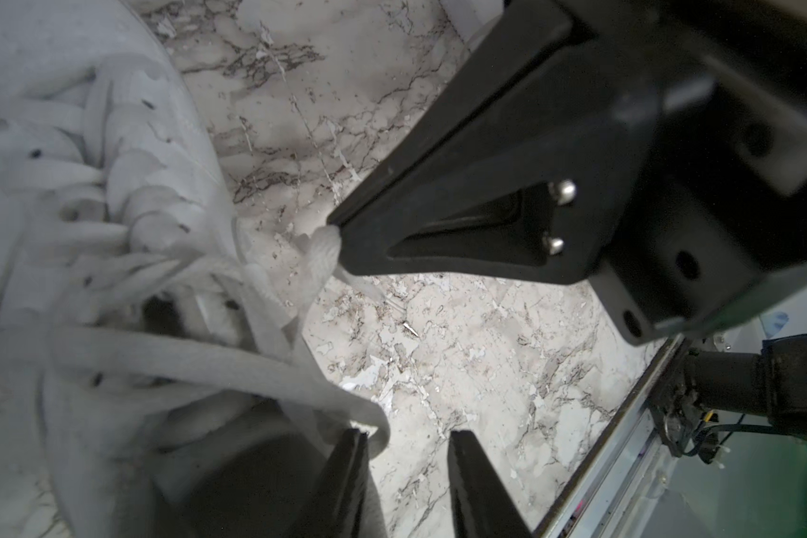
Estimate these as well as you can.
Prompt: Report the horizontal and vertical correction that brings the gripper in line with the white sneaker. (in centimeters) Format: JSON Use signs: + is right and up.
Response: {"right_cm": -7.3, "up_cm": 4.7}

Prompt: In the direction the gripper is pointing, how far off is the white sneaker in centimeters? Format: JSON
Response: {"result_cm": 0.7}

